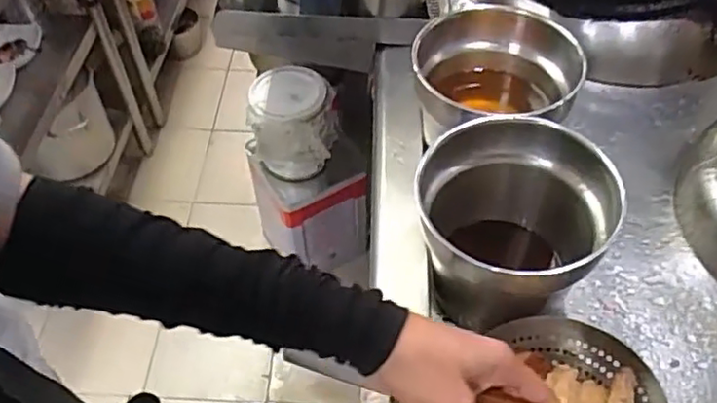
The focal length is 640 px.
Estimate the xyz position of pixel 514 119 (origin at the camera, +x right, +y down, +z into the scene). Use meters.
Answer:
(0.198, -0.104, 0.809)

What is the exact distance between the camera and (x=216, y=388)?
1581 mm

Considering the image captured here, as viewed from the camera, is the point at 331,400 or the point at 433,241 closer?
the point at 433,241

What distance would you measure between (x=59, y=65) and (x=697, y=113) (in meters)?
1.43

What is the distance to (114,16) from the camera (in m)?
1.77

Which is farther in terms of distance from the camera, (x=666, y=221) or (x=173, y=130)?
(x=173, y=130)

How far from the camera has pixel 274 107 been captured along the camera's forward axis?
55.86 inches

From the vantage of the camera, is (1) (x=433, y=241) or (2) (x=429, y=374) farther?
(1) (x=433, y=241)

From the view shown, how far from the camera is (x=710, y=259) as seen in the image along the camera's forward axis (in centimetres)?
90.8

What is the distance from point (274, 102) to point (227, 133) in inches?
26.30

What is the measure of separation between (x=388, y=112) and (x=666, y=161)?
46.8cm

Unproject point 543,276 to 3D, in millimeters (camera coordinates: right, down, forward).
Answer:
(193, 79, 669)

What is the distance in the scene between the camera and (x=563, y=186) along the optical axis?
83.0 cm

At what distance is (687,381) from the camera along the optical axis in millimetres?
812

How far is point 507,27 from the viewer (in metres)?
0.96

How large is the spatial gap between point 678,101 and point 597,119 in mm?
138

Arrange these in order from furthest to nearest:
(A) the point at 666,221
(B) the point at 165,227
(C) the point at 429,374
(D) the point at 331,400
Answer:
(D) the point at 331,400 > (A) the point at 666,221 > (B) the point at 165,227 > (C) the point at 429,374

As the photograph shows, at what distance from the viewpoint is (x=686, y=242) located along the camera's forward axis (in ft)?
3.07

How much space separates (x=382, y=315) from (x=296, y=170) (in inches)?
42.85

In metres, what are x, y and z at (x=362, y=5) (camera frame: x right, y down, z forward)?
(0.008, -0.340, 1.105)

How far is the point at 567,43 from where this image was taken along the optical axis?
92.1 centimetres

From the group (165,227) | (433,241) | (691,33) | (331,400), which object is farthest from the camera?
(331,400)

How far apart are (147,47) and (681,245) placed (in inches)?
66.27
